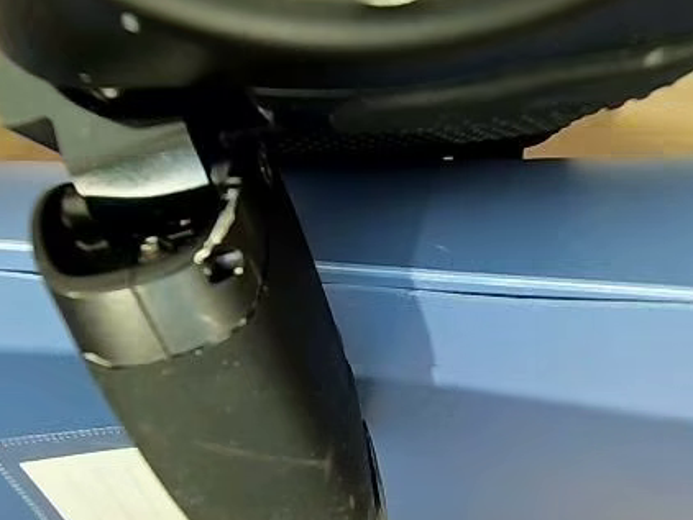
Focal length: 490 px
### Camera distance of the spot at pixel (501, 273)?
9.1 centimetres

### distance camera the spot at pixel (294, 383)
6.6 centimetres

### From where the camera is, is the spot at pixel (321, 460) the more distant one compared to the spot at pixel (399, 79)?
yes

### Of the two, the spot at pixel (247, 381) and the spot at pixel (495, 371), which is closest to the camera?
the spot at pixel (247, 381)

